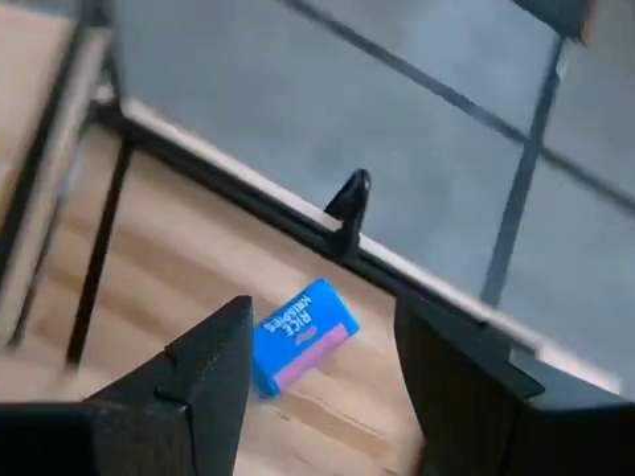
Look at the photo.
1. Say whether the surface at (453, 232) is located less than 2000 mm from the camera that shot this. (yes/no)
yes
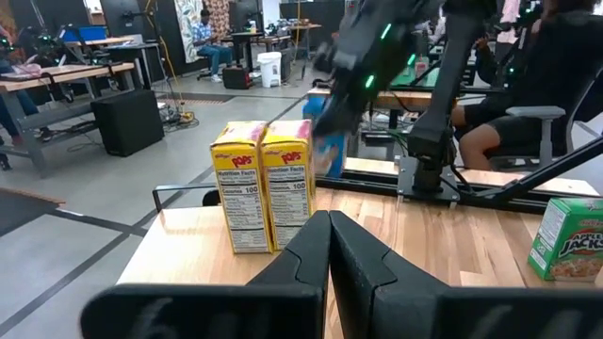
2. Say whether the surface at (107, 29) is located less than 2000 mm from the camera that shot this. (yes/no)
no
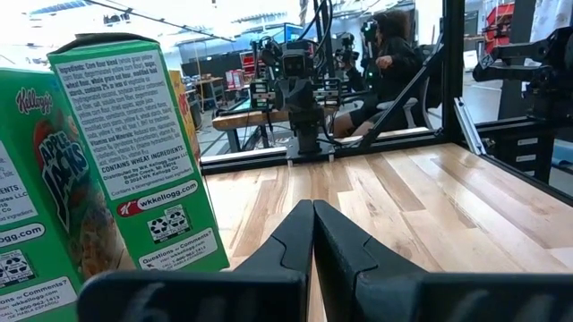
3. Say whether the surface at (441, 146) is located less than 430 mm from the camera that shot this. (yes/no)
no
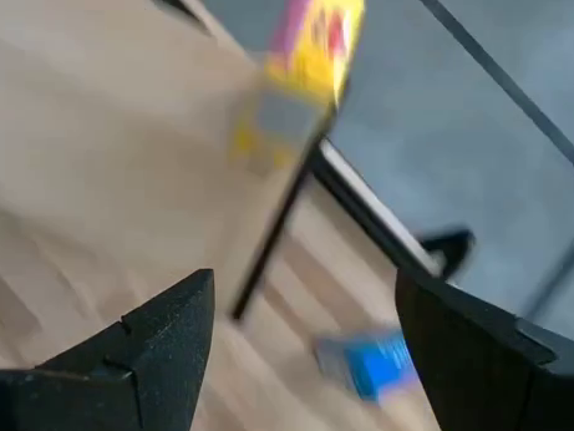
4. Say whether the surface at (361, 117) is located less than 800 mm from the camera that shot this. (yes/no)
no
